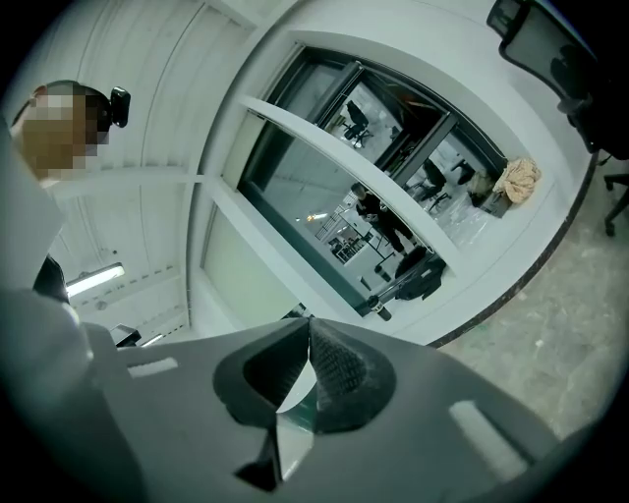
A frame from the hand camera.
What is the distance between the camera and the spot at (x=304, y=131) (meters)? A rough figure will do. Looks like 0.7 metres.
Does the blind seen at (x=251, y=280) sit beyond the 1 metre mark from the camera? yes
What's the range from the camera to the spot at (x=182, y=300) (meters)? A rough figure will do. Depth: 2.5 metres.
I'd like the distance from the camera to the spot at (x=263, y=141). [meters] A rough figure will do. Around 1.3 metres.
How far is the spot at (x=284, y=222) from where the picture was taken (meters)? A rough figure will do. Depth: 1.5 metres.
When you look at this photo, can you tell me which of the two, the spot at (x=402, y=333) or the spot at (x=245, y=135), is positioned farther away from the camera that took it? It's the spot at (x=245, y=135).
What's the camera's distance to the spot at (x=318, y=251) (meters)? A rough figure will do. Close to 1.4 metres.
